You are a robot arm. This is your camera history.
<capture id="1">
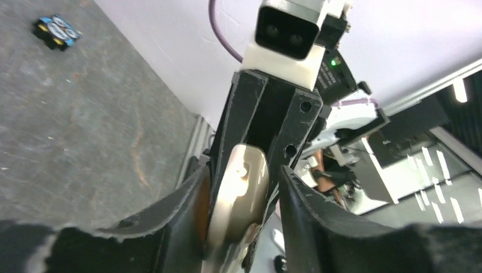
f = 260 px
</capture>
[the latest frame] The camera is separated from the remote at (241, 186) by 11.5 cm.
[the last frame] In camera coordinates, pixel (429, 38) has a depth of 69.3 cm.
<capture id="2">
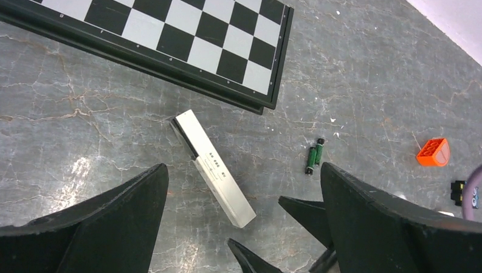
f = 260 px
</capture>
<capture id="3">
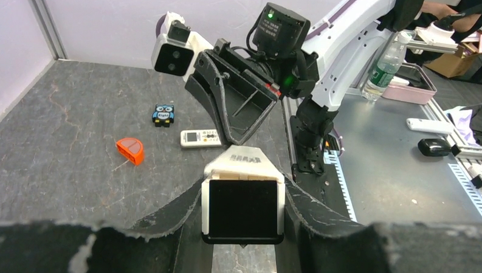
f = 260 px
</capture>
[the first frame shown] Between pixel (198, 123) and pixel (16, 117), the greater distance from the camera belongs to pixel (198, 123).
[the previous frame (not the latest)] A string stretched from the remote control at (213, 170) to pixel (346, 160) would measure 24.1 cm.
